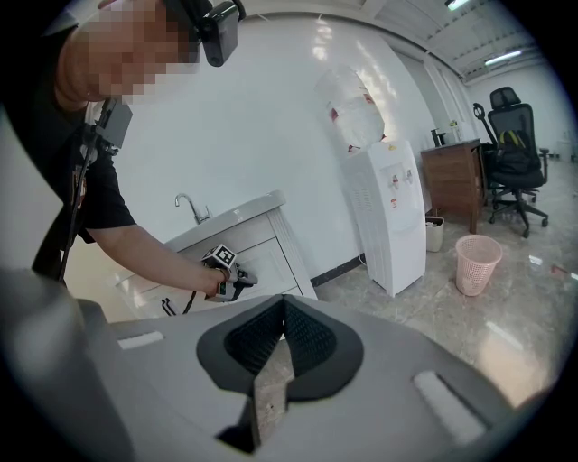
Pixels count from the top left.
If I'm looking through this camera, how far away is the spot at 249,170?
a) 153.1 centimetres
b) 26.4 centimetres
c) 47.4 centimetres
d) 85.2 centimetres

d)

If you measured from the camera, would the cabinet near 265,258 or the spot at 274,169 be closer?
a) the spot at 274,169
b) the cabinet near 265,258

b)

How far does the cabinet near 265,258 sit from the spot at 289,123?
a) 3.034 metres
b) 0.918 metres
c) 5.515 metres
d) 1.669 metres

b)

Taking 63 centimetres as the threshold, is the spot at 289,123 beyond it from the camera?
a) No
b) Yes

b)

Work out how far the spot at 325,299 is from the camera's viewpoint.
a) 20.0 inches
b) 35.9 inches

b)

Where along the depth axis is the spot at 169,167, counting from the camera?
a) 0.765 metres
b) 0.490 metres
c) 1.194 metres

a)

